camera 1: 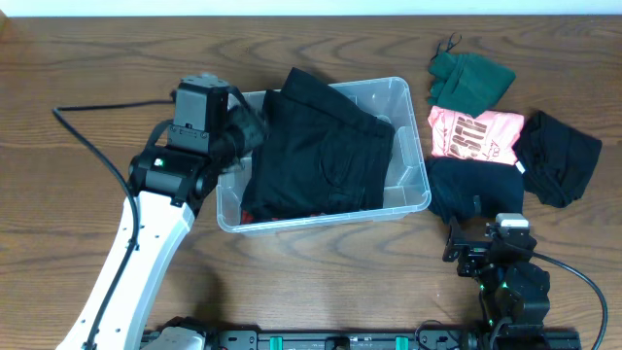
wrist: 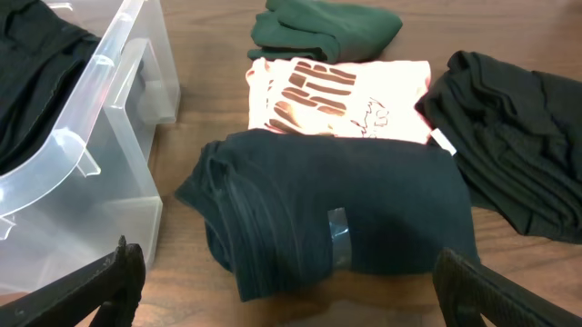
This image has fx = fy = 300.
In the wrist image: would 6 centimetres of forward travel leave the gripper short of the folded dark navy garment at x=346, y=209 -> Yes.
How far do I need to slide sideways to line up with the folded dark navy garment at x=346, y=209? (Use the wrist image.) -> Right 3.9 centimetres.
